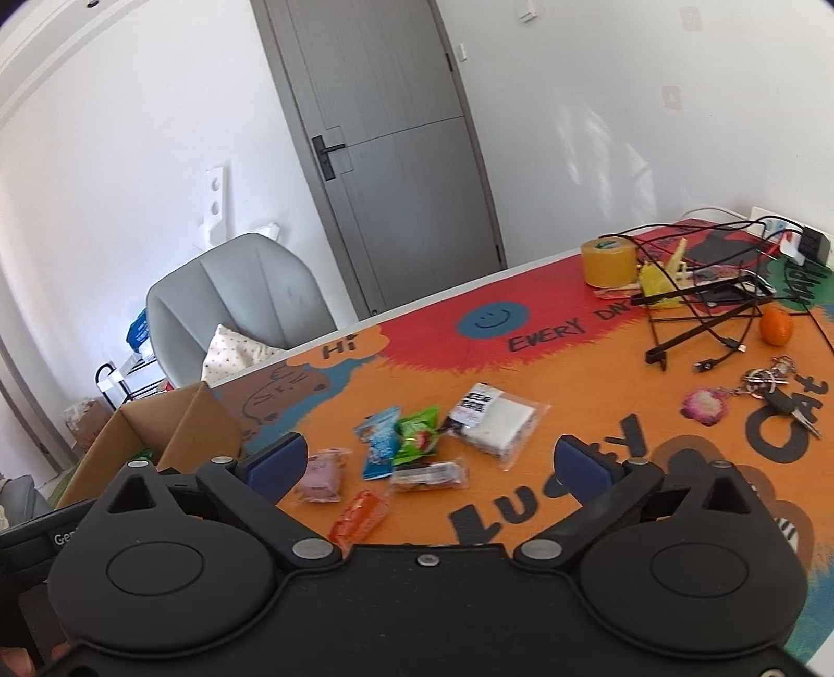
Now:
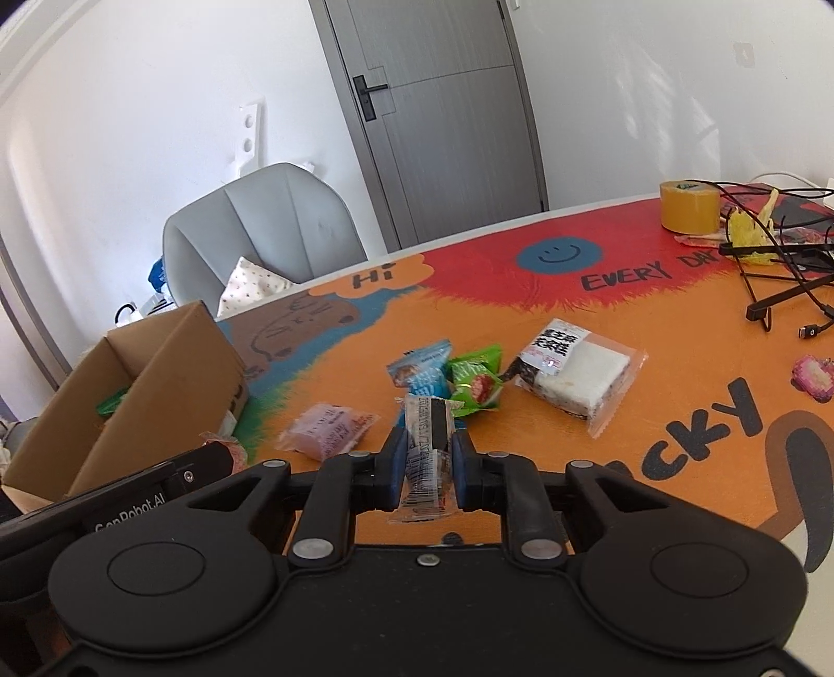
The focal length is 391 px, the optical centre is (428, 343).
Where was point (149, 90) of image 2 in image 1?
[120, 152]
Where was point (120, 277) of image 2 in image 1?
[98, 338]
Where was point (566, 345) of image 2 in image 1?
[483, 404]
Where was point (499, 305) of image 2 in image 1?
[440, 370]
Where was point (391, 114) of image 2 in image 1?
[349, 173]
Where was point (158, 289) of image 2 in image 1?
[135, 349]
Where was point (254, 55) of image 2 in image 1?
[218, 118]
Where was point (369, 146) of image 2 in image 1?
[330, 205]
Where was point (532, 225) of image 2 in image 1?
[472, 291]
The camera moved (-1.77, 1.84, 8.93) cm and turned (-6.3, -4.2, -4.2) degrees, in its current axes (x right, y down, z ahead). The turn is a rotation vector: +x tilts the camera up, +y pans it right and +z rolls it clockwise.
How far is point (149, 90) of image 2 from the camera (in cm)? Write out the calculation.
In image 1: (120, 152)
Lens distortion: too large to triangulate
Depth by eye ~ 124.4 cm
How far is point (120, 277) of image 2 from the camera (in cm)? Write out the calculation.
In image 1: (98, 338)
Lens distortion: too large to triangulate
Depth by eye ~ 175.7 cm
